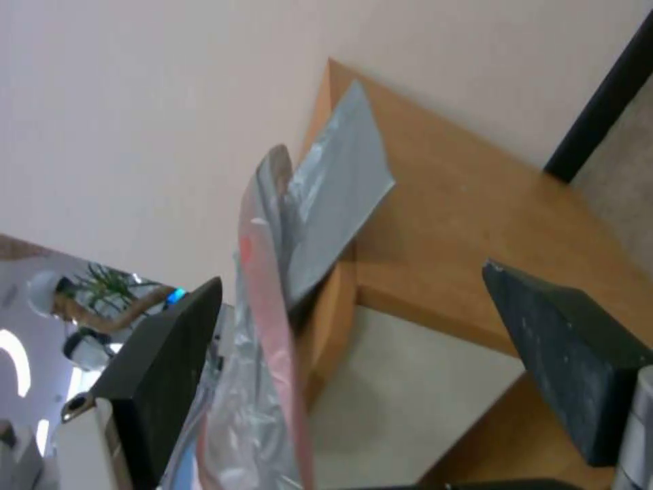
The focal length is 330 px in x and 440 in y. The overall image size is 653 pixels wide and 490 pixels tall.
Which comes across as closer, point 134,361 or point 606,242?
point 134,361

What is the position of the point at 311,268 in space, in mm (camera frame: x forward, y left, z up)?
(228, 10, -11)

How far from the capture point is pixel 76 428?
0.213ft

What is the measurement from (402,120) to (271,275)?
26.3 cm

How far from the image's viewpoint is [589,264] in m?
0.381

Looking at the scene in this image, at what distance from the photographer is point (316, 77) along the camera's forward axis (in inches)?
19.08

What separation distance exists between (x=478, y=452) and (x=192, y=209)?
1.893 ft

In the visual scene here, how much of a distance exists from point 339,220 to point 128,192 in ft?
1.588

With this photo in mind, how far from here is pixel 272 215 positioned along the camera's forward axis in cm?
27.6

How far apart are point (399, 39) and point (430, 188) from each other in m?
0.222

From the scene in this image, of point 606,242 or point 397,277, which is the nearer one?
point 397,277

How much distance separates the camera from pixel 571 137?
545mm

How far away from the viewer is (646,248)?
44.2 cm

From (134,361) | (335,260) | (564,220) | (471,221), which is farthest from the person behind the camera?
(564,220)

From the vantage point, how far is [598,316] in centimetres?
8.5

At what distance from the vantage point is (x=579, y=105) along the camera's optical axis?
52.5 cm

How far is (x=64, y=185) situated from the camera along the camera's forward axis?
54.4 centimetres

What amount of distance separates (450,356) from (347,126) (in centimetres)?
15.6

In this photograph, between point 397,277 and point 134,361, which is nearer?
point 134,361

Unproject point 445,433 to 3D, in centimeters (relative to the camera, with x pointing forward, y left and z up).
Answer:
(32.5, -11.8, -13.8)

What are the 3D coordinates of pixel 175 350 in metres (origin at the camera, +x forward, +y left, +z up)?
(0.091, 0.042, -0.022)

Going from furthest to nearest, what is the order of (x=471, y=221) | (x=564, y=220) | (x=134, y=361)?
1. (x=564, y=220)
2. (x=471, y=221)
3. (x=134, y=361)

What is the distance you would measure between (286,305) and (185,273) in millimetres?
492
